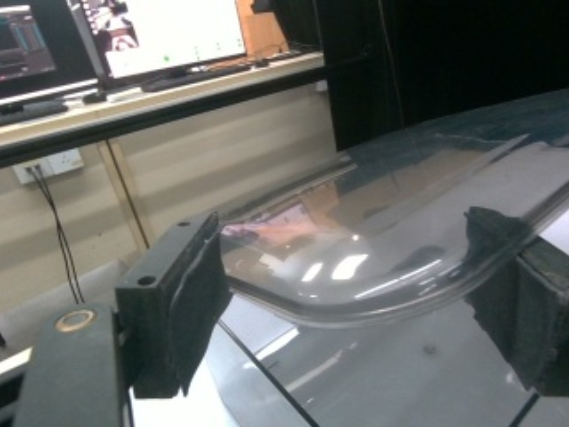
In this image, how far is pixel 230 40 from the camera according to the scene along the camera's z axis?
168.2cm

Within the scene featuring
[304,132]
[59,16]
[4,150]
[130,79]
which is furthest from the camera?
[304,132]

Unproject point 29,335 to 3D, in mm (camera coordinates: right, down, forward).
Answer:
(-942, 451, 1469)

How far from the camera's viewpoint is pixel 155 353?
7.0 centimetres

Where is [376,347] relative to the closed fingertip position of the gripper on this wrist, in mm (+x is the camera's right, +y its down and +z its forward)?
(42, 77, 128)

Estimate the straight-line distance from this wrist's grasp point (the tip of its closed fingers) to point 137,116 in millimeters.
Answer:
934

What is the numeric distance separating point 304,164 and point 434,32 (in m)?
0.741

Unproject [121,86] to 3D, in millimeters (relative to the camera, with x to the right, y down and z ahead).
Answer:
(-628, -493, 1523)

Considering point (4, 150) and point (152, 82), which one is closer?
point (4, 150)

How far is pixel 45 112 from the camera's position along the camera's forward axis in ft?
4.359

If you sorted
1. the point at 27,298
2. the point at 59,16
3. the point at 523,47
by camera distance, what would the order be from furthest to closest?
1. the point at 59,16
2. the point at 27,298
3. the point at 523,47

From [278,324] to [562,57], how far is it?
1.171 m

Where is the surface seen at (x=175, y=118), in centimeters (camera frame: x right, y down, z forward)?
(-27.3, -23.9, 98.3)

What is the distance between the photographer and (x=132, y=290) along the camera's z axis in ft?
0.226

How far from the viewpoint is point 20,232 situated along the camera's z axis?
1.164 meters

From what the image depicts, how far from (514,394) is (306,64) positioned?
3.959 ft

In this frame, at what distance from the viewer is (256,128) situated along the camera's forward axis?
1.549 meters

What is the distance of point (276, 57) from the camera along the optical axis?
1.738 metres

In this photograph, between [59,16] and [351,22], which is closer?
[351,22]

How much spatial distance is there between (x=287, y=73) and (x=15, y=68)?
94.0 cm

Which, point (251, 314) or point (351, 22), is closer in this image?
point (251, 314)

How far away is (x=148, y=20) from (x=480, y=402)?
1.668 meters

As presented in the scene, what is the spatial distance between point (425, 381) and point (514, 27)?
1.212 metres

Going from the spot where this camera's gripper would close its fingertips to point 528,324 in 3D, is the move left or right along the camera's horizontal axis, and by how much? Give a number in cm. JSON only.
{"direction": "right", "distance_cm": 3.1}

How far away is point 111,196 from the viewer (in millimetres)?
1297

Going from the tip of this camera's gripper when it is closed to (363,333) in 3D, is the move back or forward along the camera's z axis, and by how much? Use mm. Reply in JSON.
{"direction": "forward", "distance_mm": 141}

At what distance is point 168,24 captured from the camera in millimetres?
1534
